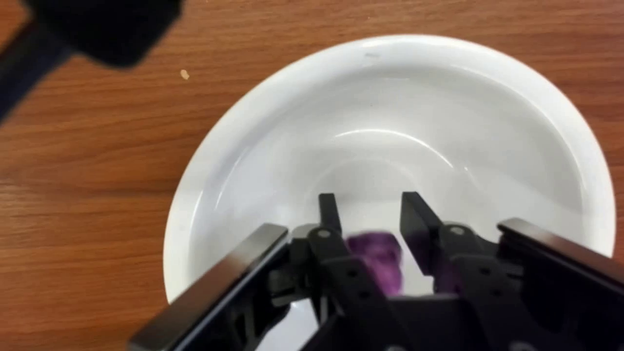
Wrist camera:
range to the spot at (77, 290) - 23.5 centimeters
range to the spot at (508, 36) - 19.9 centimeters
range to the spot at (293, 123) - 18.9 centimeters
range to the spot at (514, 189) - 18.4 centimeters
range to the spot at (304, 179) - 20.9 centimeters
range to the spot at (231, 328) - 8.7 centimeters
